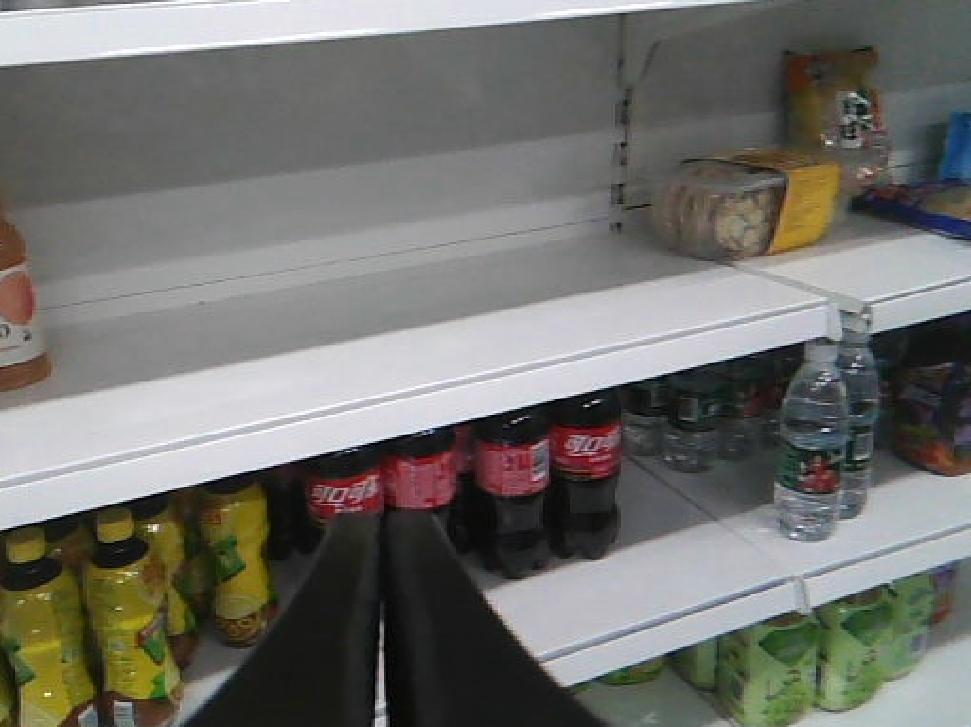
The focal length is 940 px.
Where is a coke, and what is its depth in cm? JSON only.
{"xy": [583, 434], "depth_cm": 95.7}
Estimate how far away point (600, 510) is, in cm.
99.3
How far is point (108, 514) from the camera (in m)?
0.771
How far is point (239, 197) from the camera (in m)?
0.988
